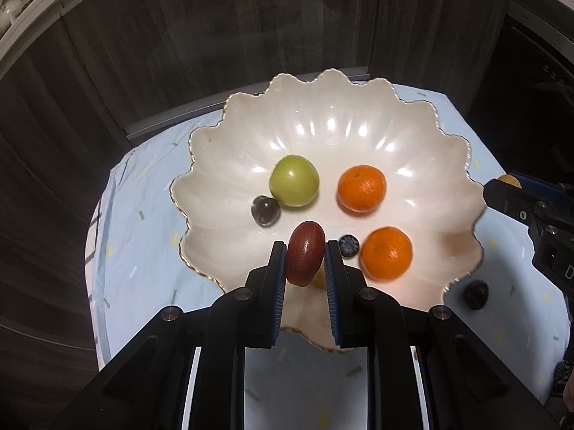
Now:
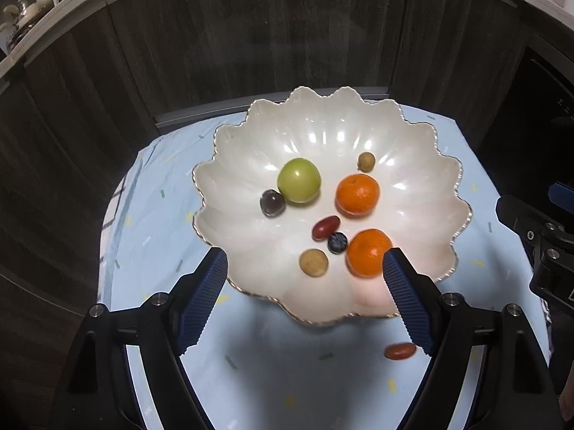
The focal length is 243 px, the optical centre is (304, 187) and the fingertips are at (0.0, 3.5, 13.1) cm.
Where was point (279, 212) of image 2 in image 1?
[275, 219]
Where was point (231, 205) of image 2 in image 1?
[219, 219]
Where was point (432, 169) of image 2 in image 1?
[436, 150]
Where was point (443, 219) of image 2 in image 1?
[457, 204]
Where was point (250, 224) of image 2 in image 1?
[244, 238]
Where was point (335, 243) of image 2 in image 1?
[346, 247]
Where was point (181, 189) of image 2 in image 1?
[161, 207]
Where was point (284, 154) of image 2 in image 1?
[271, 152]
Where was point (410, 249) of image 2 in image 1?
[427, 241]
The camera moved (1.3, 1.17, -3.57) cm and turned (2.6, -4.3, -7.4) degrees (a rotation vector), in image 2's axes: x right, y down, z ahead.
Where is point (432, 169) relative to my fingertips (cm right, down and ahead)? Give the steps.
In image 1: (436, 150)
Lens distortion: too large to triangulate
Estimated depth ≈ 26.3 cm
Right of the camera ≈ 15.4 cm
Down from the camera ≈ -2.1 cm
Offset = (right, down, depth) - fingertips = (15.4, -2.1, 26.3) - (0.0, 3.5, 13.1) = (15.4, -5.6, 13.2) cm
Would closing now pinch that exact spot? no
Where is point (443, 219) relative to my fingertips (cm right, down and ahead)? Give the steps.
In image 1: (457, 204)
Lens distortion: too large to triangulate
Estimated depth ≈ 22.5 cm
Right of the camera ≈ 14.6 cm
Down from the camera ≈ 3.4 cm
Offset = (right, down, depth) - fingertips = (14.6, 3.4, 22.5) - (0.0, 3.5, 13.1) = (14.6, -0.1, 9.4) cm
Would closing now pinch that exact spot? no
